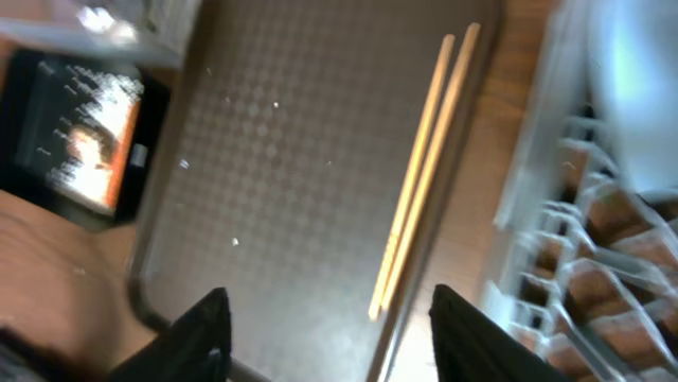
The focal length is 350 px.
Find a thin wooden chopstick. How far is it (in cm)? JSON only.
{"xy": [448, 41], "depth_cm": 28.2}
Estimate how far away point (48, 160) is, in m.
0.460
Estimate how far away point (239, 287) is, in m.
0.338
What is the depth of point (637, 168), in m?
0.152
